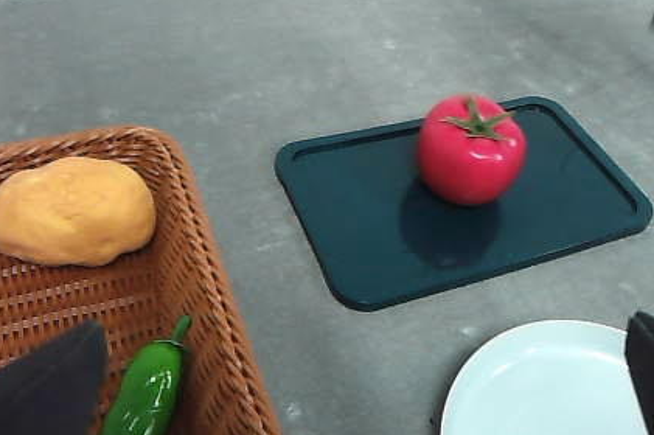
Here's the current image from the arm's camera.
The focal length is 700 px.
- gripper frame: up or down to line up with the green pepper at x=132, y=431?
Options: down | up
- down
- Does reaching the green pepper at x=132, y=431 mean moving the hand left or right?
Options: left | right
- left
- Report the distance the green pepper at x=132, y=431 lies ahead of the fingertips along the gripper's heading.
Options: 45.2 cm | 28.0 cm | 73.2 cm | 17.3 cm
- 17.3 cm
